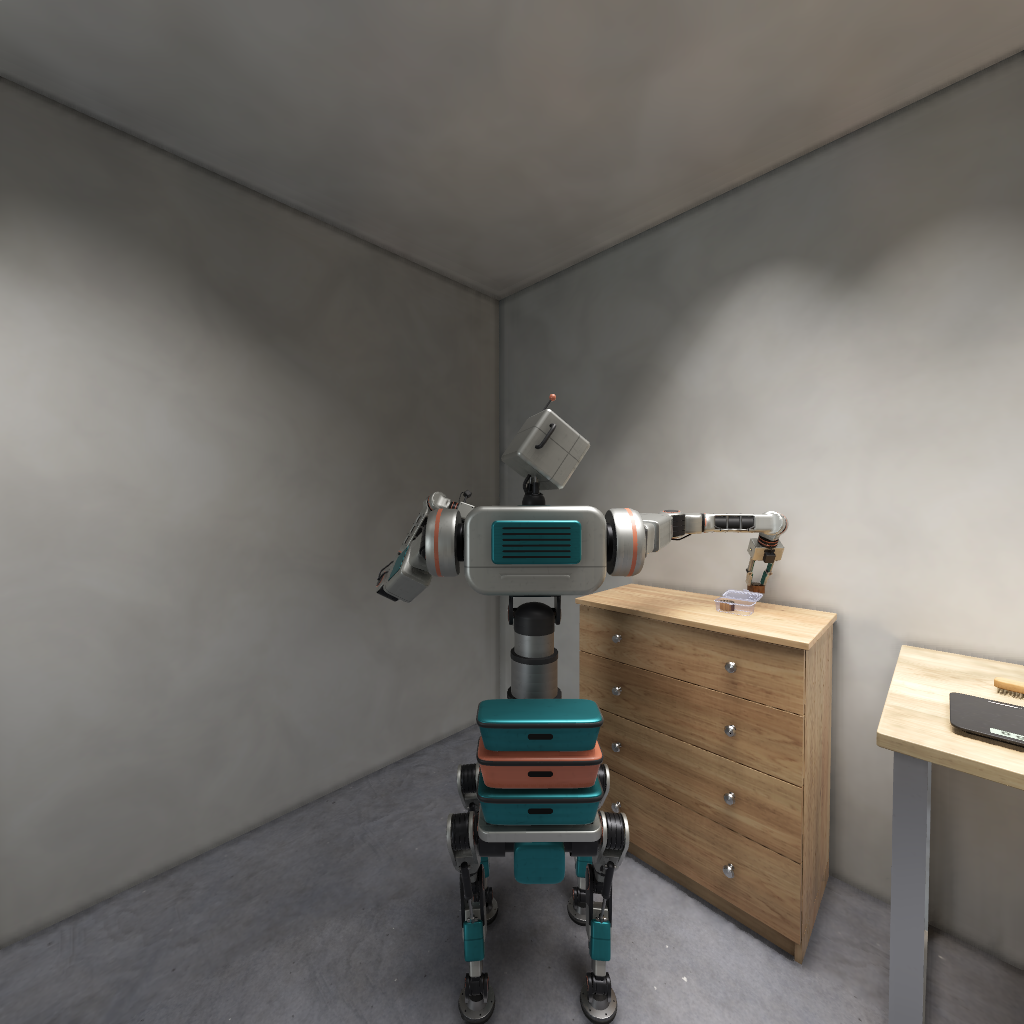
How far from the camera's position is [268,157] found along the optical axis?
62.28 inches

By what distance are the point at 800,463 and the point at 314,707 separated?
7.368ft

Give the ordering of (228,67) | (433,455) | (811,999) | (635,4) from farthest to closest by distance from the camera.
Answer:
(433,455), (228,67), (811,999), (635,4)

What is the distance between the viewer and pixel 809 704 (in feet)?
4.192

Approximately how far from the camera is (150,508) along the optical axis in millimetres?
1535

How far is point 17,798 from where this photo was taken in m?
1.324

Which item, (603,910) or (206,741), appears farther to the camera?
(206,741)

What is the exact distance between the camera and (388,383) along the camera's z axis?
7.159 feet

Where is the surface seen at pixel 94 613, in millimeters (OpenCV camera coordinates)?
(-1384, 336, 1438)

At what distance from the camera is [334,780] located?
79.46 inches

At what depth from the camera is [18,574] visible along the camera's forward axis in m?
1.318

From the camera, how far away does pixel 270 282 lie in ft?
5.891

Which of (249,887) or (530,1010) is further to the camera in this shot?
(249,887)

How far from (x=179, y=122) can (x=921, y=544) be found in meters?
2.773

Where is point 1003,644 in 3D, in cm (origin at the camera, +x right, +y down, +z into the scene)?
(142.3, 38.4, 125.6)

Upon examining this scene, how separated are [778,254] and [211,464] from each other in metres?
2.296

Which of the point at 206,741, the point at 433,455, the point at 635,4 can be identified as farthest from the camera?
the point at 433,455

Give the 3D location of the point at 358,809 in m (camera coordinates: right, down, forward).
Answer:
(-0.671, 1.300, 1.896)

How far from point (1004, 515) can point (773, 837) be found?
3.778 feet

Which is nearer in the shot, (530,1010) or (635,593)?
(530,1010)

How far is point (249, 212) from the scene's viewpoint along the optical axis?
173.8cm

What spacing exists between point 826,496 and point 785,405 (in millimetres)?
367

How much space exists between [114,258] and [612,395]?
6.498 ft
